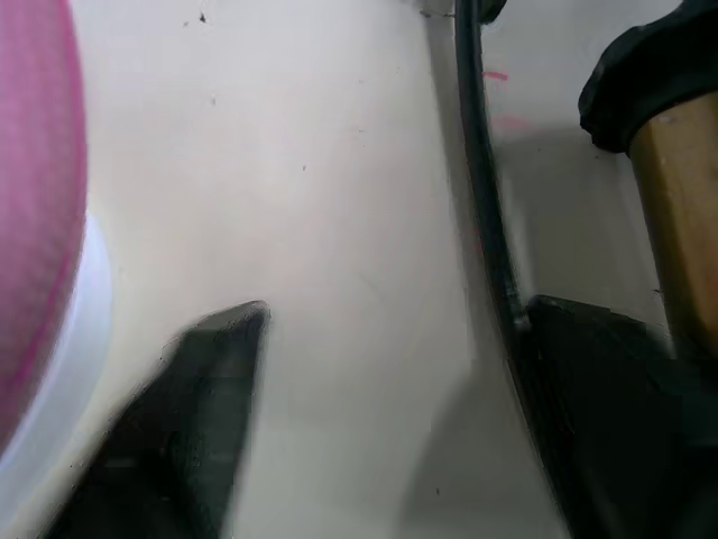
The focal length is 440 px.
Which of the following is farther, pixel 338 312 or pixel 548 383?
pixel 338 312

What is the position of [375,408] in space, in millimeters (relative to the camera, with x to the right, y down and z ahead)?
(3, 31, 100)

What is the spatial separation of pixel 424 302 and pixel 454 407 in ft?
0.08

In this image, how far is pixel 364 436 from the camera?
97mm

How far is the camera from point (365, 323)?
107 mm

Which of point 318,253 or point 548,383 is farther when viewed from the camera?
point 318,253

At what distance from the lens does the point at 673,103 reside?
3.47 inches

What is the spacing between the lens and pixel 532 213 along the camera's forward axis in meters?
0.11

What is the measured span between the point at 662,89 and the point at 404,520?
103mm

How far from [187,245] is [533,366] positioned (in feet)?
0.30

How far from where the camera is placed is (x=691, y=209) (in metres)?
0.08

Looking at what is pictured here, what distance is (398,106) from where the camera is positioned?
133mm

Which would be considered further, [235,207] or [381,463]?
[235,207]

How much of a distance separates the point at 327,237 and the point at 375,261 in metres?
0.01

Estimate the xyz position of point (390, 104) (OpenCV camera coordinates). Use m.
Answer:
(0.009, -0.050, 0.133)

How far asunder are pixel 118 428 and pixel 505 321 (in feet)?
0.25

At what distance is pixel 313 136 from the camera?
0.429 ft

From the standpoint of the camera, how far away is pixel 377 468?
9.5 cm

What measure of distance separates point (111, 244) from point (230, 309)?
0.04m

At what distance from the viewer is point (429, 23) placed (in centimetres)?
14.4

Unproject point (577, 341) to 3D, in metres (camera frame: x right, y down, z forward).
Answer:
(0.038, 0.013, 0.077)
